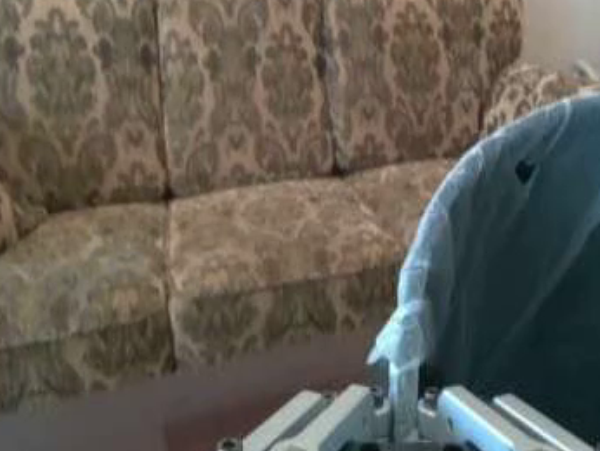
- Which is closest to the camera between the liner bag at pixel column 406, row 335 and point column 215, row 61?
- The liner bag at pixel column 406, row 335, I think.
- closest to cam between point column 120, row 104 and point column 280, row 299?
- Point column 280, row 299 is closer to the camera.
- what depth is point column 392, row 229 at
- Point column 392, row 229 sits about 1.48m away.
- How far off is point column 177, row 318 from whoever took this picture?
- Its depth is about 1.29m.
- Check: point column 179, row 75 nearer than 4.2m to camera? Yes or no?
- Yes
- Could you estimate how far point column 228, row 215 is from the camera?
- Close to 1.61m.
